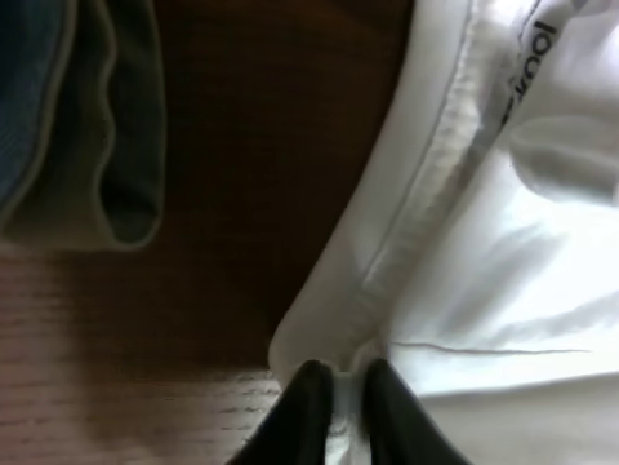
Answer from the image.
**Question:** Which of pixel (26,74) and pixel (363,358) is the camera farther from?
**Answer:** pixel (363,358)

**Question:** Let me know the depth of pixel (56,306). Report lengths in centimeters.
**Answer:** 9

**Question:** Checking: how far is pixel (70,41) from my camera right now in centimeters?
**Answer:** 7

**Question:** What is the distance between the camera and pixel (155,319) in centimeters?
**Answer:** 10

